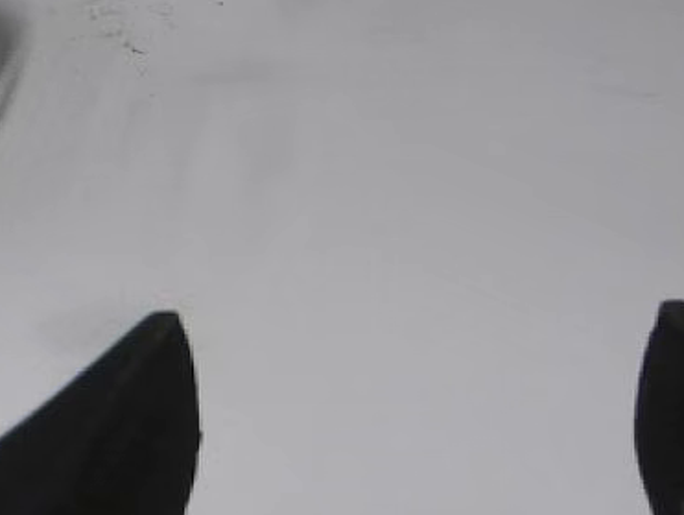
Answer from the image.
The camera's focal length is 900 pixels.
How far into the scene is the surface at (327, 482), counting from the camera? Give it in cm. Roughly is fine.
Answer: 32 cm
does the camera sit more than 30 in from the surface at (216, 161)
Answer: No
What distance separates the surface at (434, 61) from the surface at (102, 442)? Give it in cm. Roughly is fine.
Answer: 39 cm
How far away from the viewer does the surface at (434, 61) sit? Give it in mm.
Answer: 457 mm
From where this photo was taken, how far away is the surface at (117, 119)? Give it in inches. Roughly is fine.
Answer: 17 in
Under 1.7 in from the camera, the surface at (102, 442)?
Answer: No
